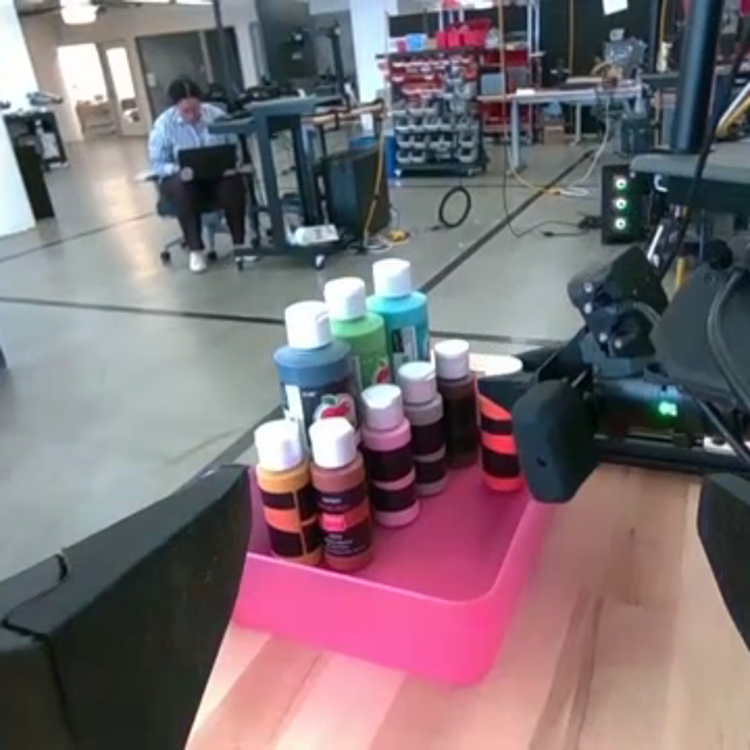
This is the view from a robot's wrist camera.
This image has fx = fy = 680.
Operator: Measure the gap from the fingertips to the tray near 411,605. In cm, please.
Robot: 23.9
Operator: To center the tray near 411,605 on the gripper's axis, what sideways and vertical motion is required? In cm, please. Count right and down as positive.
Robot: -1.3, 16.1
